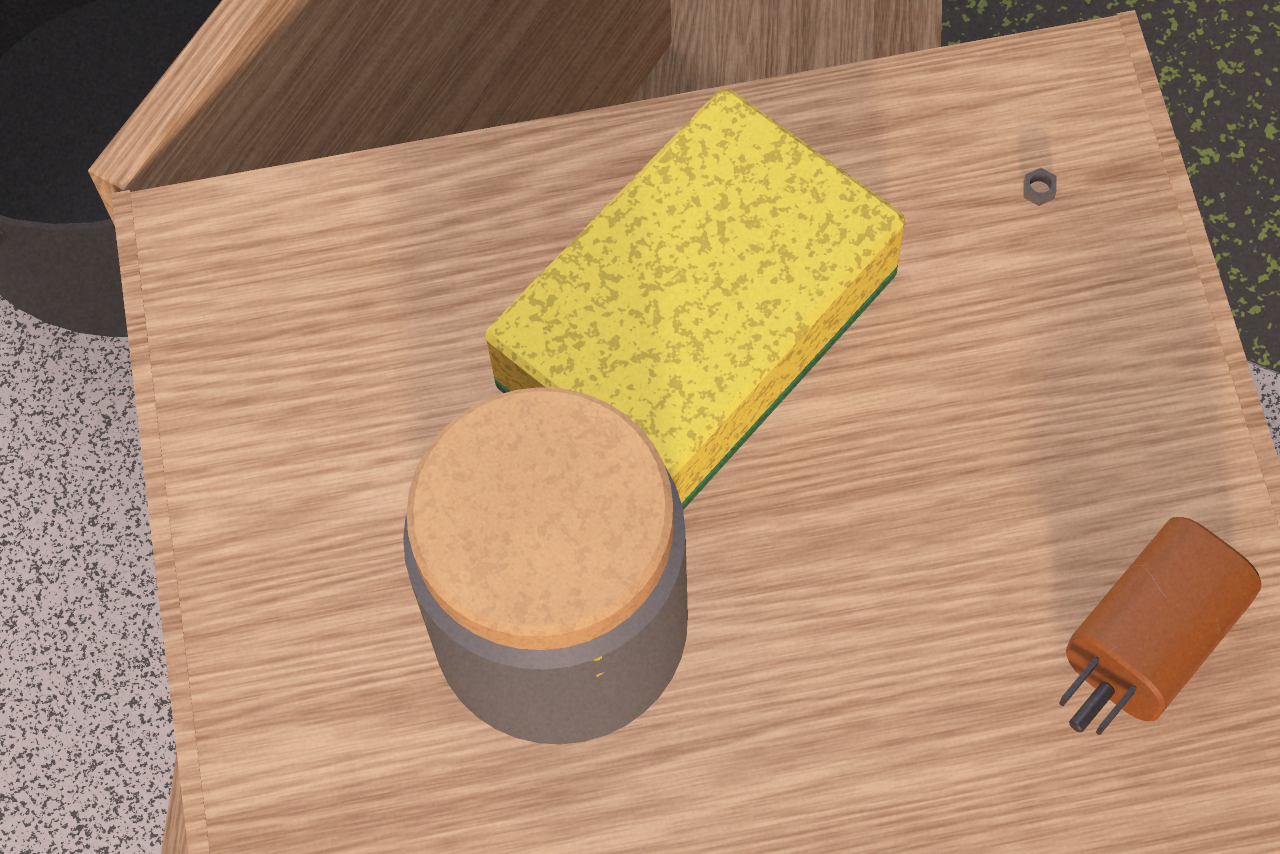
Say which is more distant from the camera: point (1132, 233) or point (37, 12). point (37, 12)
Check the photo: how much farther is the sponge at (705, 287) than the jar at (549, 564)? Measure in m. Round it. 0.10 m
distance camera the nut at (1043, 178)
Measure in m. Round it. 0.75 m
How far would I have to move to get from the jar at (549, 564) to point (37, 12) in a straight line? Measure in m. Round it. 0.70 m
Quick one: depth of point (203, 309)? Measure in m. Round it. 0.75 m
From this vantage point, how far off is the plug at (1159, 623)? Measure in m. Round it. 0.66 m
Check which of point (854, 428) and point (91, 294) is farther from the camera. point (91, 294)
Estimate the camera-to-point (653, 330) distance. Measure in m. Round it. 0.70 m
